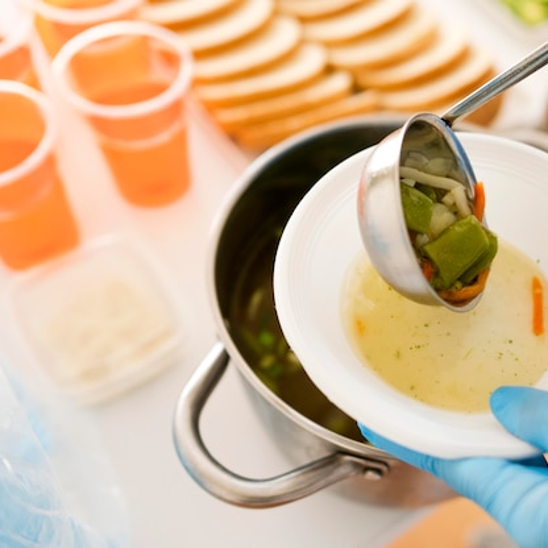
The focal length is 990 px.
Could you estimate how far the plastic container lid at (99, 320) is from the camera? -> approx. 0.568m
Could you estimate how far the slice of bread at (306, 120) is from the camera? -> approx. 0.667m
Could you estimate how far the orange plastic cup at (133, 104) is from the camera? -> approx. 0.609m
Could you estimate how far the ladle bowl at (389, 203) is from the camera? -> approx. 0.417m
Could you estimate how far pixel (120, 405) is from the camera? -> approx. 0.559m
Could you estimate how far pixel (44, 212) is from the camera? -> approx. 0.571m
